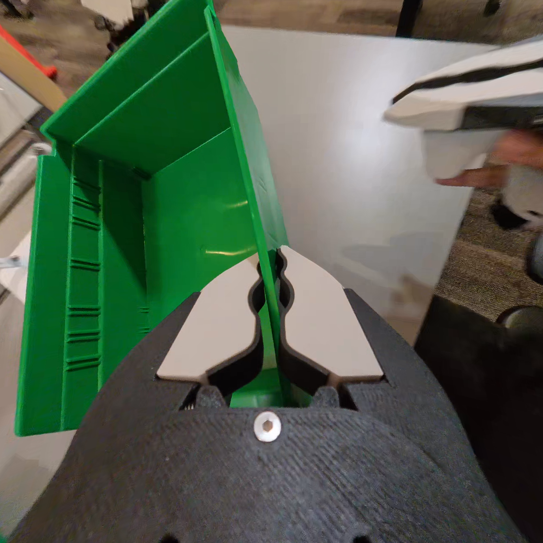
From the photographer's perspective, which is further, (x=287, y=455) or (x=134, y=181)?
(x=134, y=181)

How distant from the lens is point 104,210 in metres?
0.248

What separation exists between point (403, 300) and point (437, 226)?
10.6cm

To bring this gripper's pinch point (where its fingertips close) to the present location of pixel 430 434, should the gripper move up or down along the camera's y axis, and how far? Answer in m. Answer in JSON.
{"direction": "down", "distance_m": 0.047}

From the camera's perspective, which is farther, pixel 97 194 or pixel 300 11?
pixel 300 11

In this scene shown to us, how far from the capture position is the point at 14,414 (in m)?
0.317

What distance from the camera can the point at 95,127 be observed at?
22.8 cm

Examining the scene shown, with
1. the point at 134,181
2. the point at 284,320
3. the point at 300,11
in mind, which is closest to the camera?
the point at 284,320

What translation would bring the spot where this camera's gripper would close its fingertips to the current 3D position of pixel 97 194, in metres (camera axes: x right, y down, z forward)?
(-0.187, -0.074, 0.103)

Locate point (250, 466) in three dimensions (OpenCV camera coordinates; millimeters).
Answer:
(-4, 38, 44)

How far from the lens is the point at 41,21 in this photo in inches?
97.13

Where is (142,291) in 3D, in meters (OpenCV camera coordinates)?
(-0.145, 0.022, 0.257)

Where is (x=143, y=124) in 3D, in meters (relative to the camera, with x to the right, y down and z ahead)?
(-0.132, -0.152, 0.235)

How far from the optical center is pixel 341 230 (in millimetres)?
308

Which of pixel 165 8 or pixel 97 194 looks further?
pixel 97 194

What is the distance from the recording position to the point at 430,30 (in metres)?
1.324

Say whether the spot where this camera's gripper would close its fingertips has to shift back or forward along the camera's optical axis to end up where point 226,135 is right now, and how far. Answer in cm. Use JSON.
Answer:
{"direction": "forward", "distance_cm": 11.6}

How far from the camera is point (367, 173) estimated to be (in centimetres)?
32.7

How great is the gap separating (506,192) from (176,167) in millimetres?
324

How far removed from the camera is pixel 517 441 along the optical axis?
20.4 centimetres

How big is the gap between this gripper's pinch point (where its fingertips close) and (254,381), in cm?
10.7

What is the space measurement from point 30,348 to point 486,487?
253 mm

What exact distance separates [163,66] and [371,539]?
11.47 inches

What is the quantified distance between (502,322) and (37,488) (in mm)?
1242

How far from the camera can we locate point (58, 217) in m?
0.209

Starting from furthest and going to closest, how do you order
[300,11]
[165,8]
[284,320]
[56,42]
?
[56,42] → [300,11] → [165,8] → [284,320]

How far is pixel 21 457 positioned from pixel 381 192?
590mm
